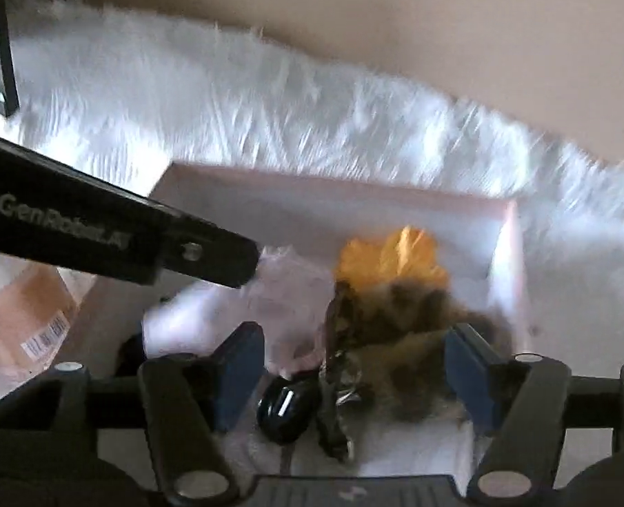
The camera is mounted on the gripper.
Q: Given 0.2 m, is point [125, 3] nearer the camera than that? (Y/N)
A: N.
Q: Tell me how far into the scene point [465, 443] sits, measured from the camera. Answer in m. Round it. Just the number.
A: 0.20
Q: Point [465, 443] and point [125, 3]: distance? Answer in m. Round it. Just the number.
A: 0.37
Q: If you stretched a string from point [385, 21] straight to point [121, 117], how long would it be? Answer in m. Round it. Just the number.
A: 0.20
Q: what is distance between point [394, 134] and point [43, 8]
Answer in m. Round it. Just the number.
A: 0.31
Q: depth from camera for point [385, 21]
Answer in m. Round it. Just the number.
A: 0.27
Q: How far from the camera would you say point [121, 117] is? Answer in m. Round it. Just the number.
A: 0.35
